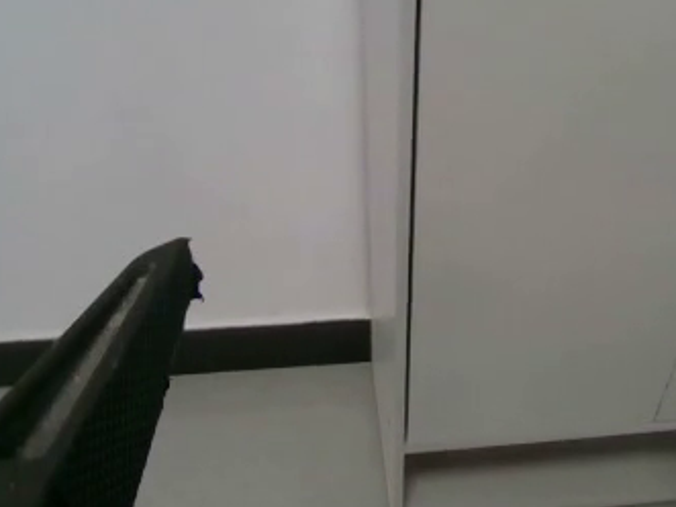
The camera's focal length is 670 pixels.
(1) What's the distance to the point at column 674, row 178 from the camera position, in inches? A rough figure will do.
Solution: The point at column 674, row 178 lies at roughly 14 in from the camera.
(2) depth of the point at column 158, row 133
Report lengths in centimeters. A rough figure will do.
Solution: The point at column 158, row 133 sits 56 cm from the camera.
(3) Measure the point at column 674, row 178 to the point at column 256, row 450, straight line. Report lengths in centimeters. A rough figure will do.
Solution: The point at column 674, row 178 and the point at column 256, row 450 sit about 43 cm from each other.
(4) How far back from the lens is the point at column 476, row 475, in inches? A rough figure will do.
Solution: The camera sees the point at column 476, row 475 at a depth of 22 in.
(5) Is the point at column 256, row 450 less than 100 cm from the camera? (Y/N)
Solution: Y
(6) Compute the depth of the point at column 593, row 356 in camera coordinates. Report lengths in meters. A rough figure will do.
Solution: The z-distance from the camera to the point at column 593, row 356 is 0.44 m.
